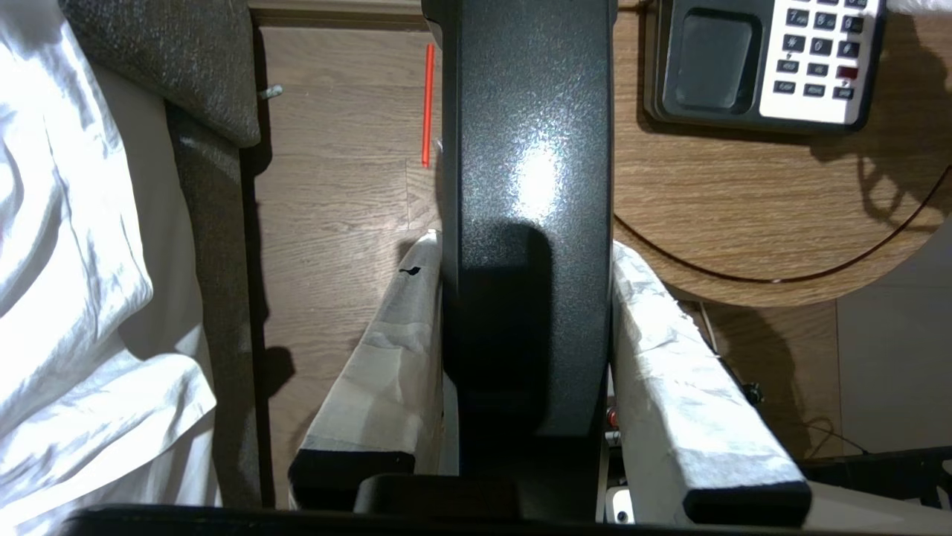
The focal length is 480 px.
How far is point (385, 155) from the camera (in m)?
0.90
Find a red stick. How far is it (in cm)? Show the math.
Pixel: (428, 88)
Edge pixels: (425, 167), (430, 43)
Span in pixels = √((430 - 425)² + (167 - 43)²) = 124 px
Real span ≈ 23.7 cm
Distance from the camera = focal length × real span / span in pixels = 480 × 23.7 / 124 = 91.7 cm
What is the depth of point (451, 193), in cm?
11.5
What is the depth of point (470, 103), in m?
0.11
